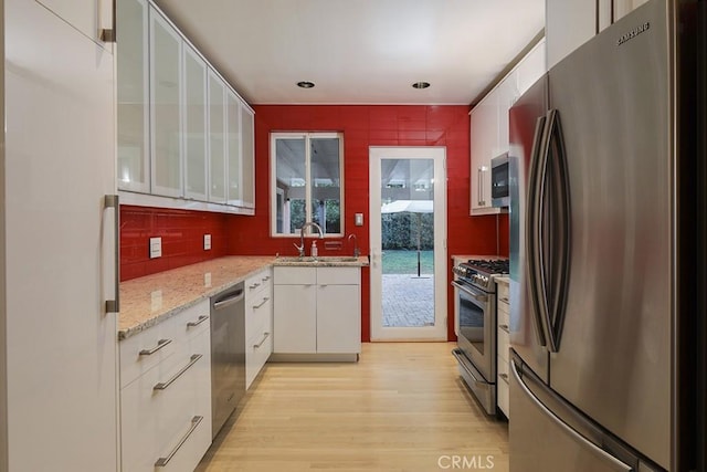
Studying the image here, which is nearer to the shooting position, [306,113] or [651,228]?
[651,228]

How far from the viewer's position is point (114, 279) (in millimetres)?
1134

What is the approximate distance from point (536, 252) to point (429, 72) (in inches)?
93.7

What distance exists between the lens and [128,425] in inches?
48.3

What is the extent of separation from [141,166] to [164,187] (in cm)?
23

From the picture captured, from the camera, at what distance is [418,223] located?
4016 millimetres

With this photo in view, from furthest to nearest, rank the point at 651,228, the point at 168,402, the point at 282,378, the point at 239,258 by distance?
the point at 239,258 → the point at 282,378 → the point at 168,402 → the point at 651,228

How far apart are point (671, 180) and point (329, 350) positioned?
2973 mm

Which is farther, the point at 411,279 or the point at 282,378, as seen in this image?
the point at 411,279

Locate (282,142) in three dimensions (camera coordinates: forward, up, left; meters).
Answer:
(4.05, 1.02, 0.78)

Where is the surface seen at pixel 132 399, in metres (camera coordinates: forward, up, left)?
(1.25, -0.55, 0.74)

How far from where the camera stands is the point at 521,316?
1.43 metres

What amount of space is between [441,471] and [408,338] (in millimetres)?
2051

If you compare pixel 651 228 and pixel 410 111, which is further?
pixel 410 111

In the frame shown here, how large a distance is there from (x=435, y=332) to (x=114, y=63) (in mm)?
3601

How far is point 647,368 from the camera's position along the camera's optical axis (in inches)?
32.4

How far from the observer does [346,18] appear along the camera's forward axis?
227cm

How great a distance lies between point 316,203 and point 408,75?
162 cm

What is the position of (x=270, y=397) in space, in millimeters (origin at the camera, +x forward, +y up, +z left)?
(2729, -1184, 612)

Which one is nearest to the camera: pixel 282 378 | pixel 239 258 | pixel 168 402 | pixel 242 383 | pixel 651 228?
pixel 651 228

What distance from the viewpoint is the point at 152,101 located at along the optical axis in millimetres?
1916

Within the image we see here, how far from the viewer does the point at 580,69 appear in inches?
41.1

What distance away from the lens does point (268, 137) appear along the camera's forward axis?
13.0 feet
